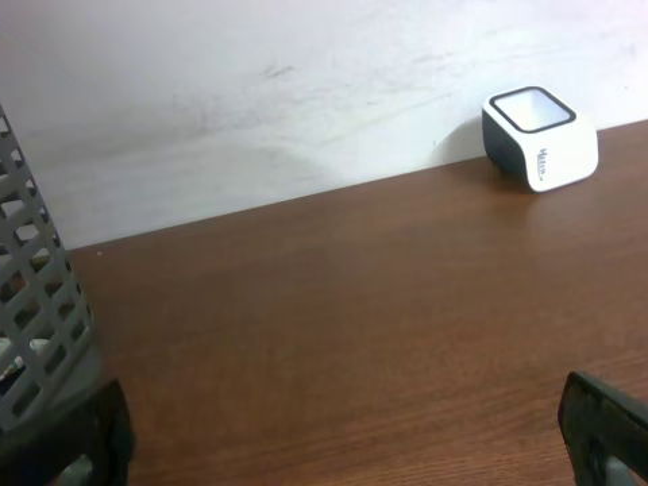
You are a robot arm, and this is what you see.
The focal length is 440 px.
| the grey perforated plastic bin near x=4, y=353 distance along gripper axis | 14.8 centimetres |
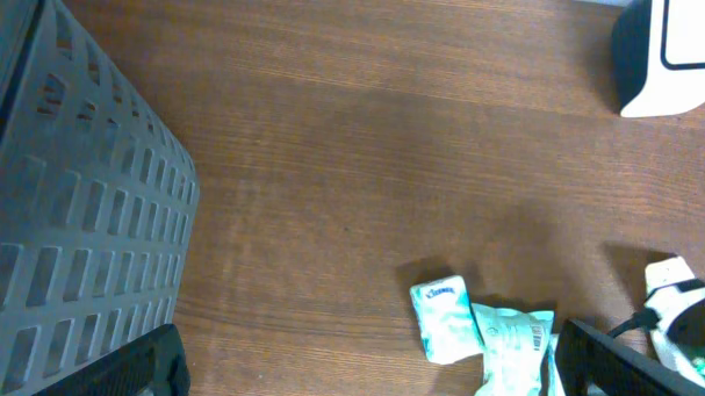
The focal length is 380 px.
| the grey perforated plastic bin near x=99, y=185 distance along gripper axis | 12.1 centimetres |
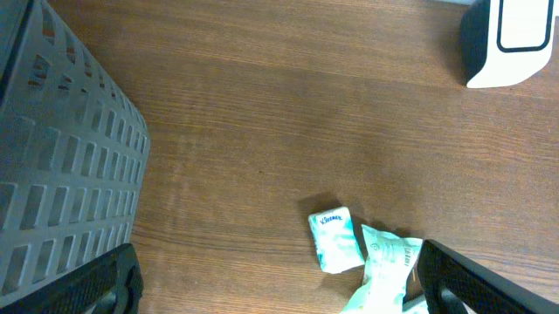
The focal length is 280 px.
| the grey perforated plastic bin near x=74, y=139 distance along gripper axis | 12.7 centimetres |
